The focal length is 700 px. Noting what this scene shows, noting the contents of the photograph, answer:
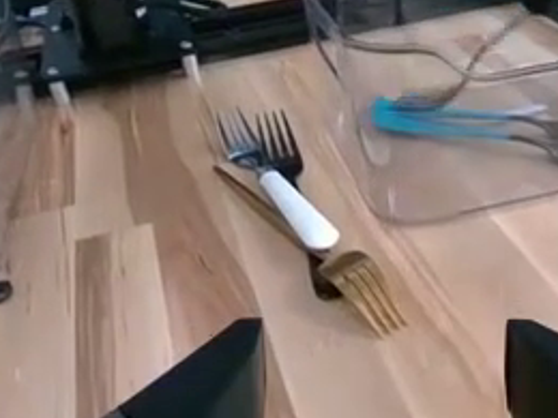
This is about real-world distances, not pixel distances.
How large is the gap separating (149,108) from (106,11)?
9.3 cm

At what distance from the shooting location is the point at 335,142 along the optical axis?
0.461 m

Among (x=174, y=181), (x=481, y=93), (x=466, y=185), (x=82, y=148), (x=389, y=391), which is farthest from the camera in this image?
(x=82, y=148)

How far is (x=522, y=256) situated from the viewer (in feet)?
1.126

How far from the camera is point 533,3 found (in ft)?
1.152

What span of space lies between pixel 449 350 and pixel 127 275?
0.175 m

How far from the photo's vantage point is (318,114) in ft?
1.638

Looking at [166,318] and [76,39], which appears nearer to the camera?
[166,318]

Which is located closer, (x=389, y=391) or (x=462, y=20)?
(x=389, y=391)

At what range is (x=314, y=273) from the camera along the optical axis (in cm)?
35.0

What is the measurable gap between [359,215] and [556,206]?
0.357 ft

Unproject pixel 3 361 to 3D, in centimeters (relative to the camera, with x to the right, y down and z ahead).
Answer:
(-12.8, 7.2, 33.4)

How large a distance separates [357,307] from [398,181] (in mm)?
79

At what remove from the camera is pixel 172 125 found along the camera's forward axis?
513 mm

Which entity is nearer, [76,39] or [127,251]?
[127,251]

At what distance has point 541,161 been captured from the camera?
0.365 m

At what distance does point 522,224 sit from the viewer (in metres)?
0.364

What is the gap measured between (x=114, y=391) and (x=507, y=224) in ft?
0.706

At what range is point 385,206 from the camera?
1.241 feet

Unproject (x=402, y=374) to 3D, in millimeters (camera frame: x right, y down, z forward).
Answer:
(53, 71, 293)

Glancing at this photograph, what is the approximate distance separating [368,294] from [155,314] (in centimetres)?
10.5

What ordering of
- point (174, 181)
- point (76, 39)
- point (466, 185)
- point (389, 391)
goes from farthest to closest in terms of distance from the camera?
point (76, 39) → point (174, 181) → point (466, 185) → point (389, 391)

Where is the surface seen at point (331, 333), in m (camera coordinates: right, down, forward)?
(0.025, 0.057, 0.318)
